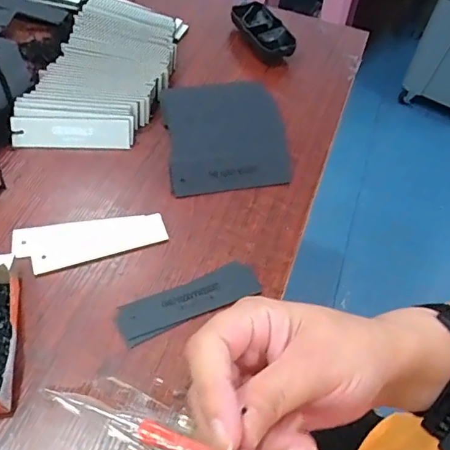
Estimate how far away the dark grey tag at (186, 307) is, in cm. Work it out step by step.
Edge pixels: (118, 329), (254, 271)
Real span ≈ 13.2 cm
Apparent span = √((254 - 118)² + (329 - 271)²) = 148 px
Focal length ≈ 470 px
Depth = focal length × real span / apparent span = 470 × 13.2 / 148 = 41.9 cm
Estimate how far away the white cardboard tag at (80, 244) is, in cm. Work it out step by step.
Edge pixels: (13, 254), (168, 234)
Real span ≈ 14.8 cm
Apparent span = √((168 - 13)² + (254 - 234)²) = 156 px
Depth = focal length × real span / apparent span = 470 × 14.8 / 156 = 44.6 cm
